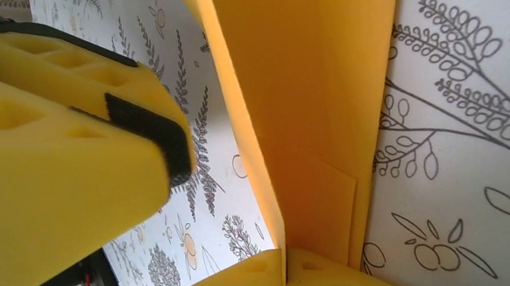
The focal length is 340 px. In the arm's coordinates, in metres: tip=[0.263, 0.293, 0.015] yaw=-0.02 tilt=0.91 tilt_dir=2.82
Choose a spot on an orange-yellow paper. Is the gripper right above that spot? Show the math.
Orange-yellow paper: pixel (292, 2)
Where the gripper would land: (297, 259)
Error right in the picture ≈ 0.010 m
Error up in the picture ≈ 0.067 m
Picture right, in the arm's axes = (cos(yaw), sin(yaw)) = (cos(-0.02), sin(-0.02)) = (1.000, -0.020)
Picture up, in the arm's axes = (-sin(yaw), cos(yaw)) = (0.020, 1.000)
Move = error right · picture right + error up · picture up = 0.010 · (1.000, -0.020) + 0.067 · (0.020, 1.000) = (0.011, 0.067) m
New position = tip + move = (0.263, 0.293) + (0.011, 0.067) = (0.274, 0.360) m
Distance to move = √(0.011² + 0.067²) = 0.068 m
Lined up (within 0.02 m)? 0.068 ≥ 0.02, so no
